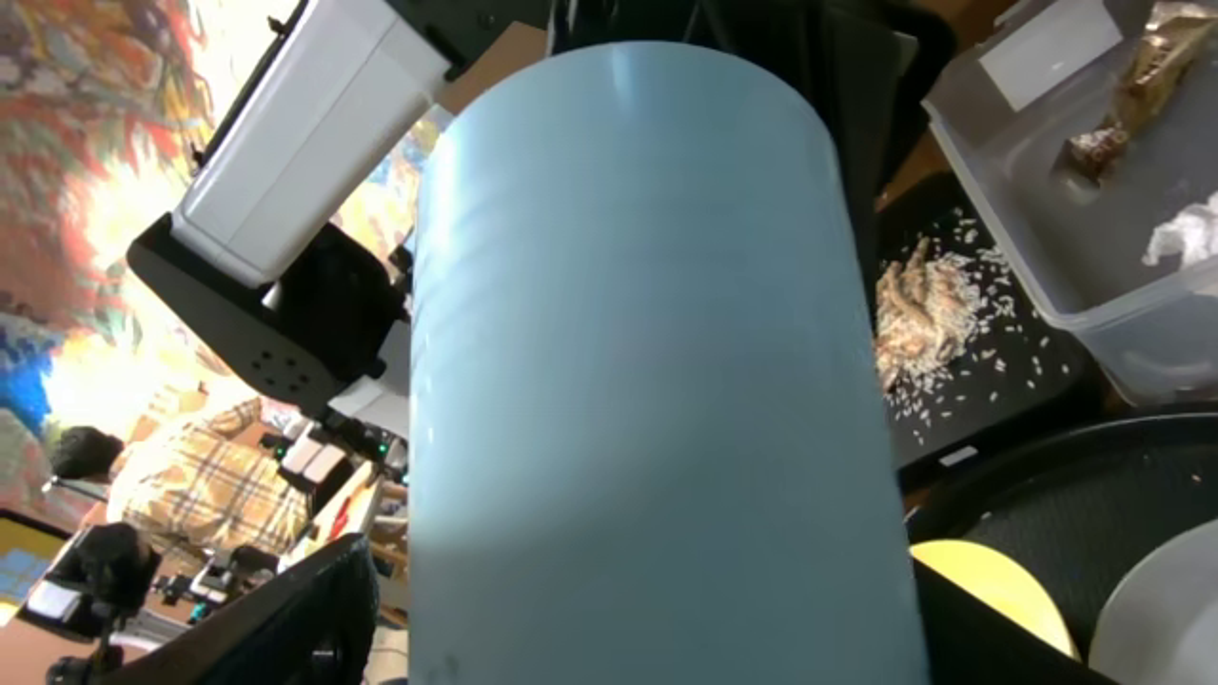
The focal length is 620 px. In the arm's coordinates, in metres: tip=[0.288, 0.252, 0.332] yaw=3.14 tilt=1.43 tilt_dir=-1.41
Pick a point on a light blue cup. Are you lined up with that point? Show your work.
Light blue cup: pixel (657, 535)
Where the gripper would land if lowered vertically: below the image
Offset right in the image ≈ 0.029 m
Offset up in the image ≈ -0.018 m, after correcting for the viewing angle (in raw pixels, the point is above the landing spot)
Image right, in the arm's axes = (cos(yaw), sin(yaw)) = (cos(3.14), sin(3.14)) = (-1.000, 0.002)
Image up, in the arm's axes = (-sin(yaw), cos(yaw)) = (-0.002, -1.000)
Move = offset right × image right + offset up × image up = 0.029 × (-1.000, 0.002) + (-0.018) × (-0.002, -1.000) = (-0.029, 0.018) m
Goal = tip + move = (0.288, 0.252) + (-0.029, 0.018) = (0.259, 0.270) m
Length of the move = √((-0.029)² + 0.018²) = 0.034 m
Lined up (within 0.02 m)? 0.034 ≥ 0.02, so no
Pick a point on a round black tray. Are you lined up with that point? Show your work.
Round black tray: pixel (1089, 495)
Where the gripper would land if lowered vertically: below the image
Offset right in the image ≈ 0.041 m
Offset up in the image ≈ 0.177 m
Image right, in the arm's axes = (cos(yaw), sin(yaw)) = (cos(3.14), sin(3.14)) = (-1.000, 0.002)
Image up, in the arm's axes = (-sin(yaw), cos(yaw)) = (-0.002, -1.000)
Move = offset right × image right + offset up × image up = 0.041 × (-1.000, 0.002) + 0.177 × (-0.002, -1.000) = (-0.041, -0.177) m
Goal = tip + move = (0.288, 0.252) + (-0.041, -0.177) = (0.247, 0.075) m
Length of the move = √((-0.041)² + (-0.177)²) = 0.182 m
Lined up (within 0.02 m)? 0.182 ≥ 0.02, so no
